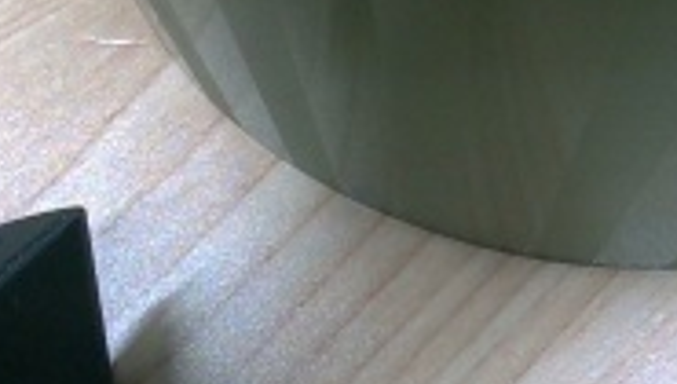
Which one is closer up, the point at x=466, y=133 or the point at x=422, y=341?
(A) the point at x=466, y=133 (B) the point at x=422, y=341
A
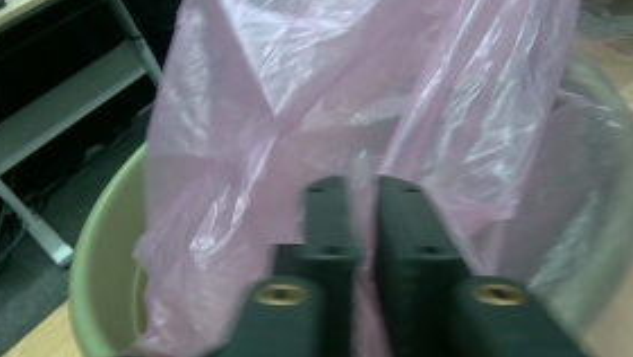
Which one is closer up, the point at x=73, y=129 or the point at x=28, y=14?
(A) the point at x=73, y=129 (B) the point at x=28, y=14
B
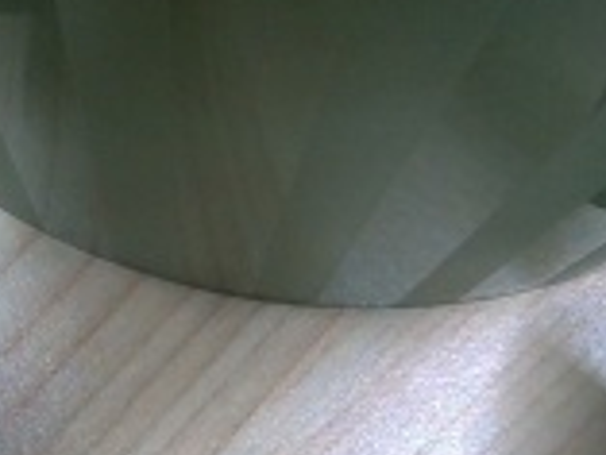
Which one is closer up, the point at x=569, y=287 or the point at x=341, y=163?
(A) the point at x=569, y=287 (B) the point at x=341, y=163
B
